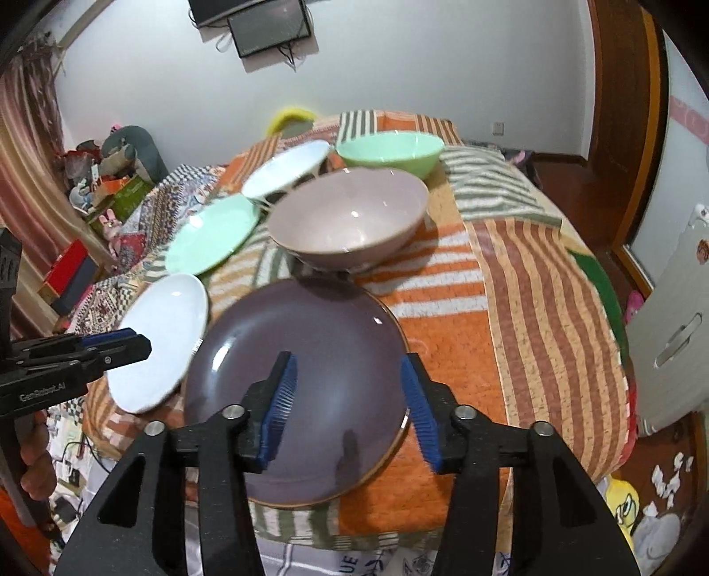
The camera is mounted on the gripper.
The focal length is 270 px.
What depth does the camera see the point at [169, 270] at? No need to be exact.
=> 36 cm
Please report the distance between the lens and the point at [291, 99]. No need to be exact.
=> 123 cm
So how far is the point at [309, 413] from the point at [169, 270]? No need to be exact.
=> 33 cm
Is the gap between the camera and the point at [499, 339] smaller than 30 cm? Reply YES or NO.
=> YES
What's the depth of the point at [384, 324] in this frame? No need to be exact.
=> 20 cm
